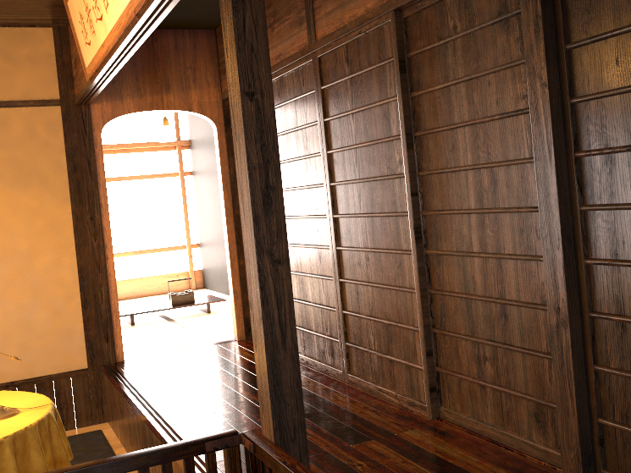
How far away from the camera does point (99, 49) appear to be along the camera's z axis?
14.1 feet

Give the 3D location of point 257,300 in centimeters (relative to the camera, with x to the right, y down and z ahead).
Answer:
(-17, 19, 225)

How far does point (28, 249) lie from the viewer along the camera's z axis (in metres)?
5.62

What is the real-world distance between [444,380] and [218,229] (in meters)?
6.18

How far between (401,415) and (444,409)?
0.25 m

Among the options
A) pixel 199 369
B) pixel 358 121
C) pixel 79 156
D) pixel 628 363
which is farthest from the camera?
pixel 79 156

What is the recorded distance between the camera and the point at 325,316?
188 inches

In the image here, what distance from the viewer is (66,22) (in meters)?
5.59

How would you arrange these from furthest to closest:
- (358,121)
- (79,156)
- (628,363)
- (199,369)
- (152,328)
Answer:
1. (152,328)
2. (79,156)
3. (199,369)
4. (358,121)
5. (628,363)

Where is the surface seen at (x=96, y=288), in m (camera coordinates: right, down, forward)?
(-1.68, 0.39, 5.81)

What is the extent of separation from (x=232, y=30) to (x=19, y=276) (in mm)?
4019

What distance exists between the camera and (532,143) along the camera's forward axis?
2874 mm

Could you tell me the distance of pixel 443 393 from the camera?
368 cm

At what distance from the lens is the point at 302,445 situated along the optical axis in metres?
2.29

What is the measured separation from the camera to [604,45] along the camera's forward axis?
8.15ft

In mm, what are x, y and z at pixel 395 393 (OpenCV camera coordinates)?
(427, 832, 3994)

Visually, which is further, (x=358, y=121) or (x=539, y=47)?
(x=358, y=121)

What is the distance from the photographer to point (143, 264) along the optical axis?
14.3 metres

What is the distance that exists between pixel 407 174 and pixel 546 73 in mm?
1087

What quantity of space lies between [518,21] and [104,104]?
3825 mm

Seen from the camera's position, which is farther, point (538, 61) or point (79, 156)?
point (79, 156)

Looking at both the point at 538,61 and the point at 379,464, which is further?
the point at 379,464

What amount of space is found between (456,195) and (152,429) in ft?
6.79
